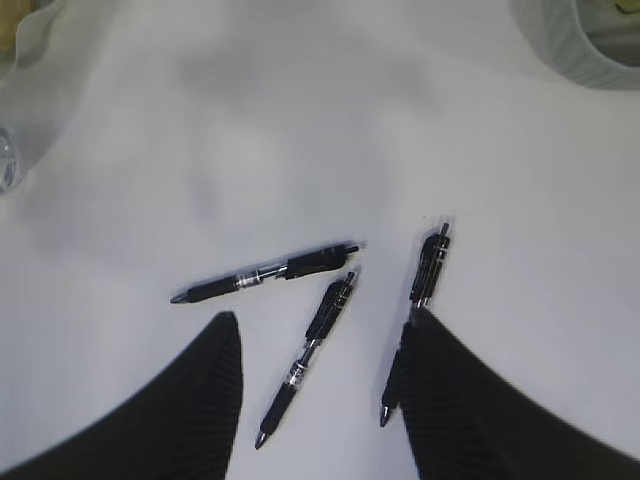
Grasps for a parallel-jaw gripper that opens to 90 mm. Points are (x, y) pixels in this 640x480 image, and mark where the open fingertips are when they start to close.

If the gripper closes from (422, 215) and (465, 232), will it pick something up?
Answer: No

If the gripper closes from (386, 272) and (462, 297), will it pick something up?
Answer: Yes

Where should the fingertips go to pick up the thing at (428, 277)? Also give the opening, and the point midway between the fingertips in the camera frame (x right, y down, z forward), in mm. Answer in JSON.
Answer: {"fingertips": [[403, 257], [457, 272]], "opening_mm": 38, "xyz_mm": [75, 30, 338]}

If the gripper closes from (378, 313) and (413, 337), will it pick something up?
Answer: No

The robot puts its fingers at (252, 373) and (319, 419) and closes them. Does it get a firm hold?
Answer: Yes

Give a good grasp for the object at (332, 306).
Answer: [[285, 348], [324, 372]]

